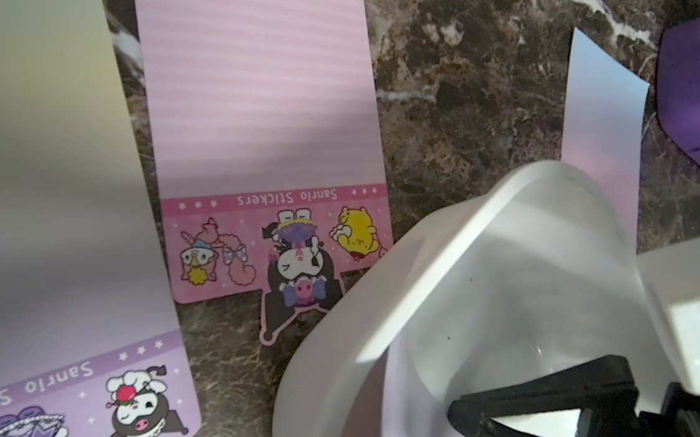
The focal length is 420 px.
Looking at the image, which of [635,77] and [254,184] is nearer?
[254,184]

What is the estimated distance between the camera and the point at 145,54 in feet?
0.495

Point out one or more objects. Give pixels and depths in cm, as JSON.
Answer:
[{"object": "pink sheet", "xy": [257, 90], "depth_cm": 16.9}]

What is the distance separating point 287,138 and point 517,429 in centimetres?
17.3

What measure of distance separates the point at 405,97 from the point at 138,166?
0.395 ft

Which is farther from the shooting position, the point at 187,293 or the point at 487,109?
the point at 487,109

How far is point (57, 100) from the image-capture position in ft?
0.450

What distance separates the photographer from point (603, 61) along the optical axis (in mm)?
291

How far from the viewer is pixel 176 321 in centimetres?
14.6

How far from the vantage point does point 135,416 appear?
0.137 m

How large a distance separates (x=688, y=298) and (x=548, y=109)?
0.628 ft

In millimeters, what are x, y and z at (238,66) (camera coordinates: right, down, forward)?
(-42, -54, 166)

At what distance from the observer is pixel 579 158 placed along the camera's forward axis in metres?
0.270

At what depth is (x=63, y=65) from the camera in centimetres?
13.9

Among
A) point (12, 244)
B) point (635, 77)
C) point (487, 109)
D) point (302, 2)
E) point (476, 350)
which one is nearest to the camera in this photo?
point (12, 244)

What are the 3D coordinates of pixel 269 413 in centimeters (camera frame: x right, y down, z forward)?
(-3.0, 7.0, 15.8)

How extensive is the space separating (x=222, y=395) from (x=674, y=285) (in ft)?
0.470

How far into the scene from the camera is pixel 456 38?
0.738ft
